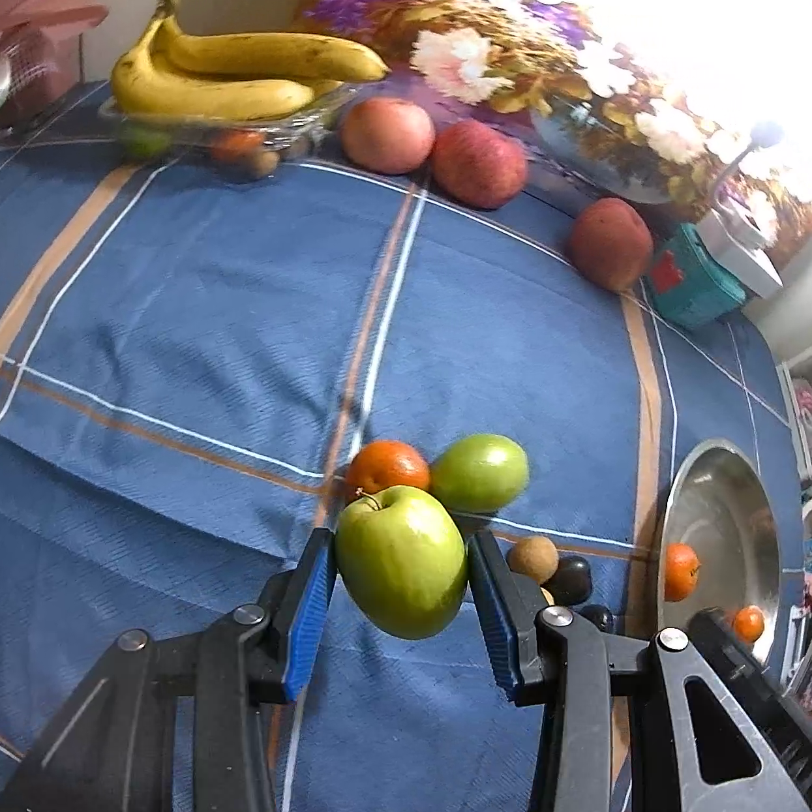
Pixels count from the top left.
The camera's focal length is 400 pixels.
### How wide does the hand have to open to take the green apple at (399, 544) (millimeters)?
Around 35 mm, I'd say.

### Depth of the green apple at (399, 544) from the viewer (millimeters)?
That's 101 mm.

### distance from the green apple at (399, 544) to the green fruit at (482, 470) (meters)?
About 0.081 m apart.

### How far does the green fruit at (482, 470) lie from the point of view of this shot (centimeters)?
It's roughly 17.2 cm from the lens.

